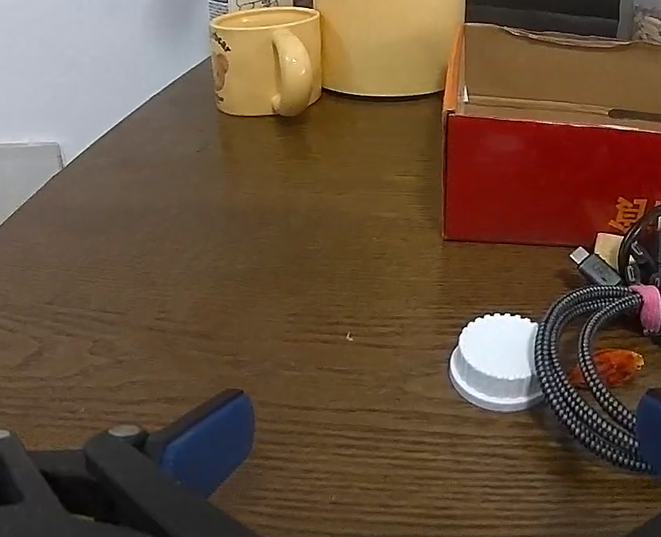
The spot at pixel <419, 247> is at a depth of 12 in.
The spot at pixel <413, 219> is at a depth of 13 in.
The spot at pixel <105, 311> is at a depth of 11 in.
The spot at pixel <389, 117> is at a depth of 19 in.
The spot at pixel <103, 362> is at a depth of 10 in.
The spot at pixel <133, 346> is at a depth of 10 in.
